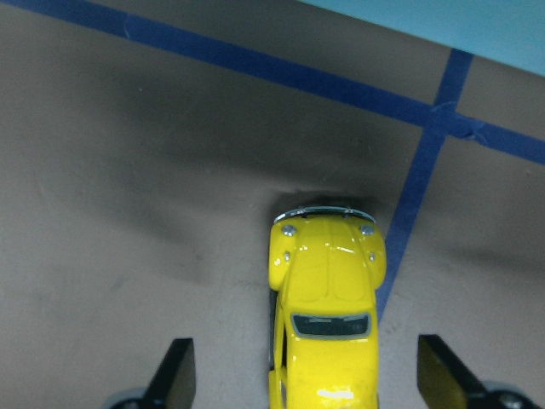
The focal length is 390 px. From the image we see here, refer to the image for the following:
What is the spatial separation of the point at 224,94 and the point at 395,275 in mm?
111

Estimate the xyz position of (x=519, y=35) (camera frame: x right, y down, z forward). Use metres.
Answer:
(0.100, -0.069, 0.162)

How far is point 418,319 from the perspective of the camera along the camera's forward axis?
0.600 feet

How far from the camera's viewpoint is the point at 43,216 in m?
0.171

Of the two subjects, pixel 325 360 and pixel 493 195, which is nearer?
pixel 325 360

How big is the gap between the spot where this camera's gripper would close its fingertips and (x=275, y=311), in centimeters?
2.5

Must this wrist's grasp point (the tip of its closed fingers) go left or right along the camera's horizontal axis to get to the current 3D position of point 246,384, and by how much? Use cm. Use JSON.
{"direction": "left", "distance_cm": 2.5}

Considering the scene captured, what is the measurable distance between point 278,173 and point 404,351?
0.337ft

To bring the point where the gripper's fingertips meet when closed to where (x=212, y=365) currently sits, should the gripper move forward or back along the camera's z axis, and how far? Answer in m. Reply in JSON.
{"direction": "forward", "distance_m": 0.023}

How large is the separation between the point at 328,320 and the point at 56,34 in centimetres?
15.9

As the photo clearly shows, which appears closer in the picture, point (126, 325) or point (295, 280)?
point (295, 280)

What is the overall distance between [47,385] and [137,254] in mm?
77

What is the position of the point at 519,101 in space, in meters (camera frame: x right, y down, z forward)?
(0.104, -0.043, 0.169)

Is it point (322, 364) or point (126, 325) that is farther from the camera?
point (126, 325)

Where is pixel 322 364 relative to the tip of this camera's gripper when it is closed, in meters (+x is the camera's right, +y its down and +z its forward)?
(0.006, 0.001, -0.013)

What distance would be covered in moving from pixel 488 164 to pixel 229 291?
0.128 metres

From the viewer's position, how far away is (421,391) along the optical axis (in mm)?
145

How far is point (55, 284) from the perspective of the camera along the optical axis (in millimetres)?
175

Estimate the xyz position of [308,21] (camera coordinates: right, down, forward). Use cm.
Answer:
(1.3, -7.4, 16.2)

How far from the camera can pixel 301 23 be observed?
6.38 inches

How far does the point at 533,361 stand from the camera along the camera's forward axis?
0.187 meters

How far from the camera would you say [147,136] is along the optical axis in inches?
6.58

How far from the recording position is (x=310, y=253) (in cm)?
15.5

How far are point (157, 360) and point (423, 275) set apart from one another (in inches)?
5.06

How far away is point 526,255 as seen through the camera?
0.179 metres
